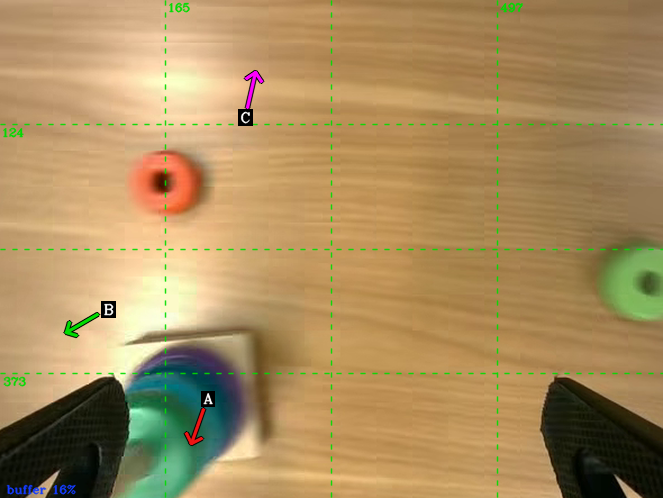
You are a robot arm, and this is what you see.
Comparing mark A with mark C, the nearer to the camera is mark A.
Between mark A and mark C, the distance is 23.8 cm.
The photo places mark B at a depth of 31.0 cm.
